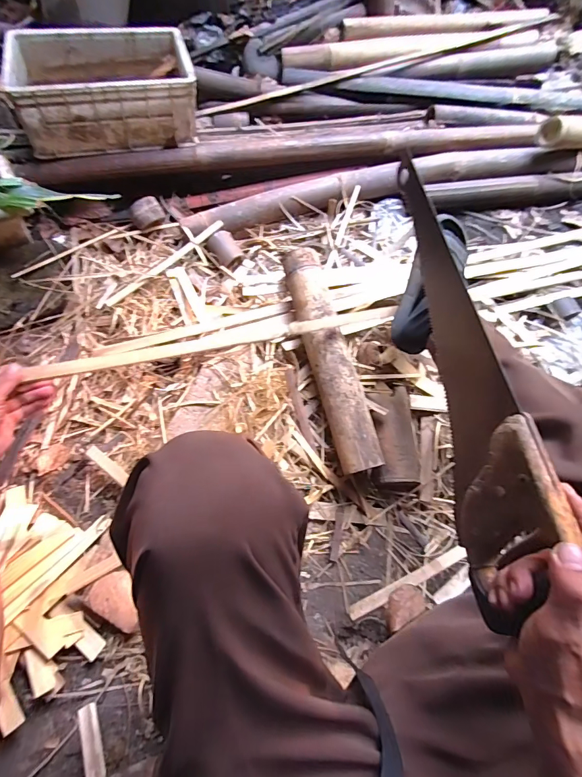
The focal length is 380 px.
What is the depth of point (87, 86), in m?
0.860
